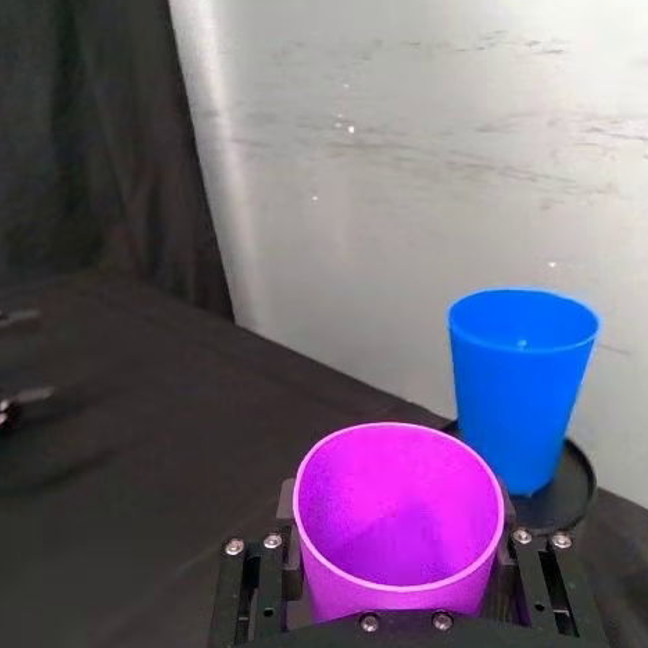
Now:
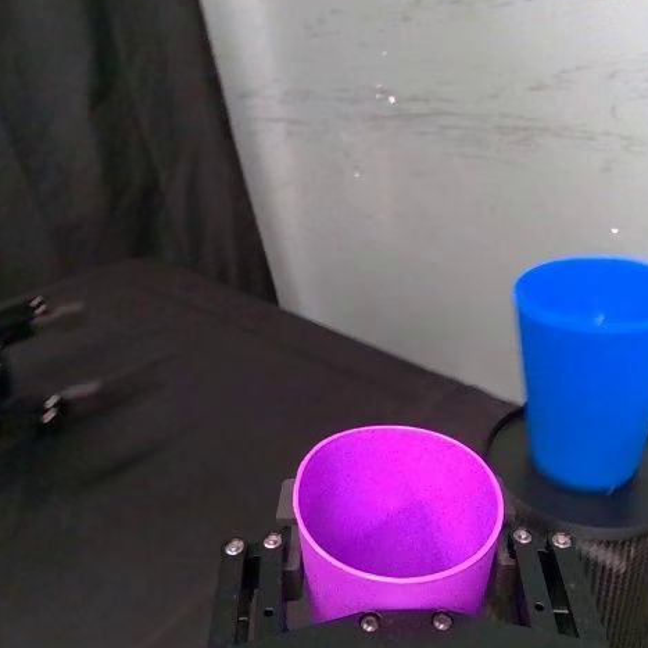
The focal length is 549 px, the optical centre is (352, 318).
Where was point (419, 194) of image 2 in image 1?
[375, 221]
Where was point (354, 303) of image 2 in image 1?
[308, 322]
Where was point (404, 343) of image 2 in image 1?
[355, 363]
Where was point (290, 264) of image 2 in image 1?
[246, 281]
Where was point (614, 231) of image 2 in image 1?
[551, 264]
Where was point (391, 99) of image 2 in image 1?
[351, 129]
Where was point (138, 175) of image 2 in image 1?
[97, 186]
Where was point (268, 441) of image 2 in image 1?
[219, 451]
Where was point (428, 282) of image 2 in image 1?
[380, 304]
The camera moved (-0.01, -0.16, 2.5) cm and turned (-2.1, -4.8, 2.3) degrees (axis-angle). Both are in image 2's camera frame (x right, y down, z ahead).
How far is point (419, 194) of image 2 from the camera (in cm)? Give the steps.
In image 1: (375, 221)
Lens distortion: small
With the camera's turn undone = (375, 221) rotated by (2.1, 4.8, -2.3) degrees = (417, 198)
Parallax in y = 198 - 194 = 4 px, too small to triangulate
Depth ≈ 77.7 cm
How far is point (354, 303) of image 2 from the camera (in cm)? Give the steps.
In image 1: (308, 322)
Lens distortion: small
With the camera's turn undone = (308, 322) rotated by (2.1, 4.8, -2.3) degrees = (354, 303)
Parallax in x = 354 - 354 = 0 px, too small to triangulate
Depth ≈ 98.7 cm
